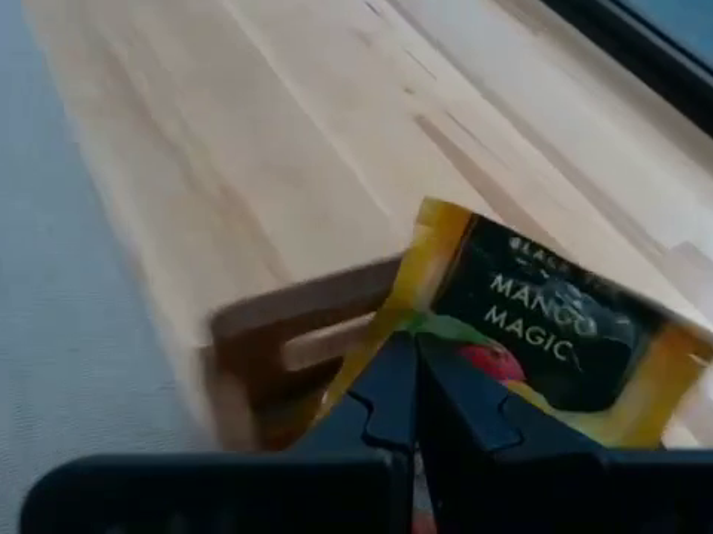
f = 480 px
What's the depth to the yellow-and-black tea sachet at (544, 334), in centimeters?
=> approx. 10.5 cm
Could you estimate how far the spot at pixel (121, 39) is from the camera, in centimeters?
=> approx. 24.6 cm
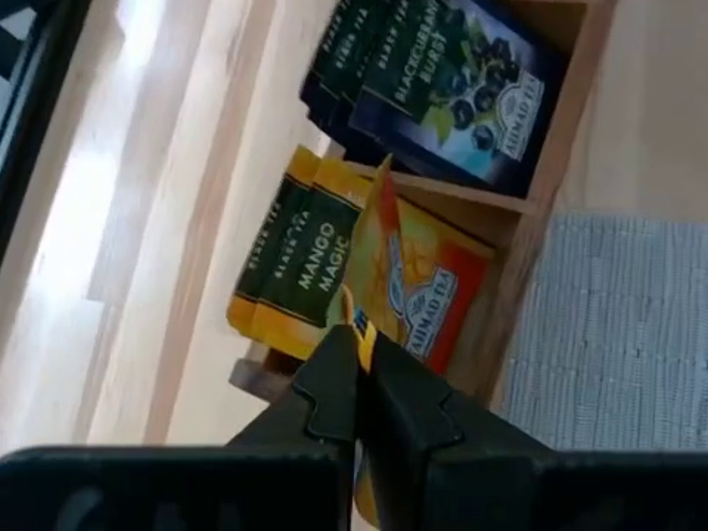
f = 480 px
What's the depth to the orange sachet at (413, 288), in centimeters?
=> approx. 15.0 cm
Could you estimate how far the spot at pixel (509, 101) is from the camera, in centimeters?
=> approx. 16.9 cm
